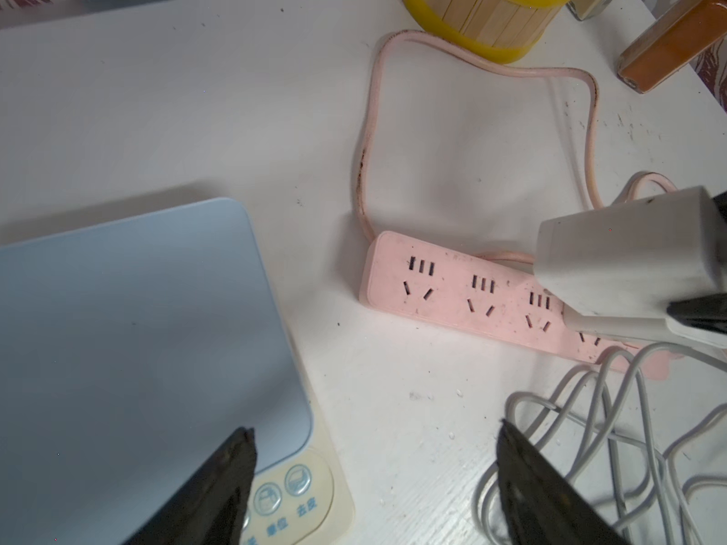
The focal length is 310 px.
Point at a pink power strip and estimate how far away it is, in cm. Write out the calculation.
Location: (449, 303)
Edges: (492, 338), (512, 269)
Apparent size = √((512 − 492)² + (338 − 269)²) = 72 px
Actual size ≈ 4.3 cm
Depth = focal length × actual size ÷ apparent size = 310 × 4.3 ÷ 72 = 18.5 cm
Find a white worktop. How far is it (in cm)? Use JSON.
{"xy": [124, 119], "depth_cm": 19.0}
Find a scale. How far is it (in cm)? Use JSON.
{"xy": [99, 330], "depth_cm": 13.2}
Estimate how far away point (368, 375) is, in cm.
18.9
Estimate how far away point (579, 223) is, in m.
0.134
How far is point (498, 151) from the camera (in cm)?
26.8
